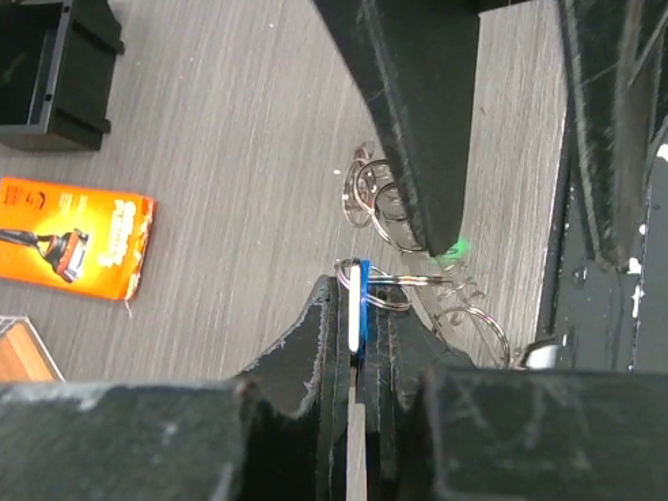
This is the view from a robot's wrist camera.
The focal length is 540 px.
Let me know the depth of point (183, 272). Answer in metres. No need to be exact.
Maybe 0.51m.
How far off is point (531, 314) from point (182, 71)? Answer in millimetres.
Best guess: 414mm.
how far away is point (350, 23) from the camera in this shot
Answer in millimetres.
About 117mm.
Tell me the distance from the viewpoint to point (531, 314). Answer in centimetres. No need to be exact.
I'd say 42cm.
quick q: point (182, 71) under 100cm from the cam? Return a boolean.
true
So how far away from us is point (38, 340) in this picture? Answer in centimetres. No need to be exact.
I'd say 55cm.
